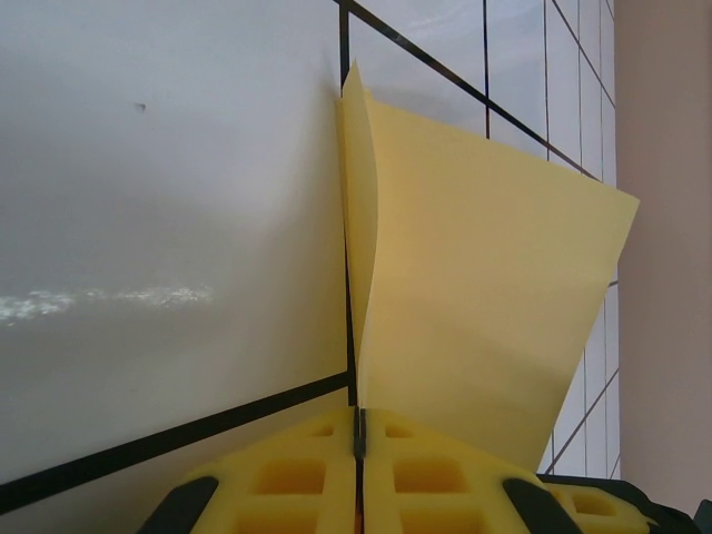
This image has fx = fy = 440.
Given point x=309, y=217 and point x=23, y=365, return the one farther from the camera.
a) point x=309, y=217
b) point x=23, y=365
a) point x=309, y=217
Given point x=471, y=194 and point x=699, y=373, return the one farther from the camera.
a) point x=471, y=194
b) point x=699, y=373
b) point x=699, y=373
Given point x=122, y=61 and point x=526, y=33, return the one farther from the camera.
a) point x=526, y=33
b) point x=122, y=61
a) point x=526, y=33
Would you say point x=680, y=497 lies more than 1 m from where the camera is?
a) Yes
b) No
b) No
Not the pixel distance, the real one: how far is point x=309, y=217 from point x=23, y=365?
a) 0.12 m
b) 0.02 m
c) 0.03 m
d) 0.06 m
d) 0.06 m
